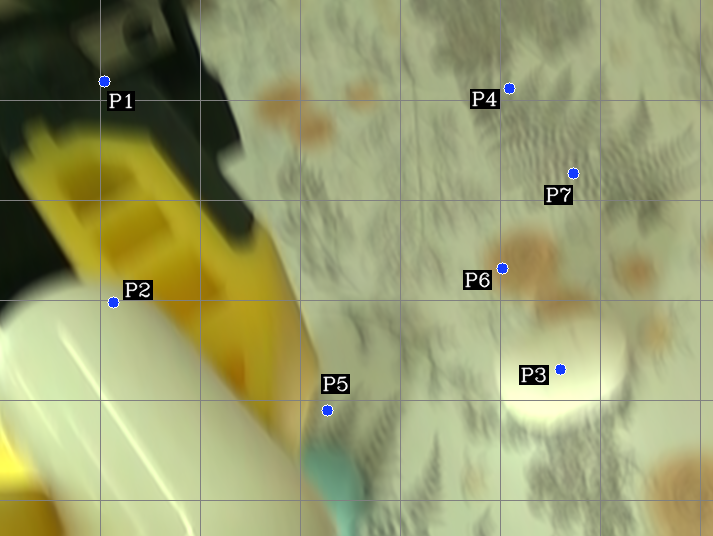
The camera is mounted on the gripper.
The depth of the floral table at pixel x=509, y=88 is 20.8 inches.
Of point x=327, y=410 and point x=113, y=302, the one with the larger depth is point x=327, y=410.
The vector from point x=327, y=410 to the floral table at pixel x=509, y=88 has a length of 8.8 inches.
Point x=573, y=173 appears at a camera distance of 18.6 inches.
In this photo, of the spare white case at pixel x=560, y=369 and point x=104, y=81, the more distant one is the spare white case at pixel x=560, y=369.
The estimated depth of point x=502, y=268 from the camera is 17.8 inches.
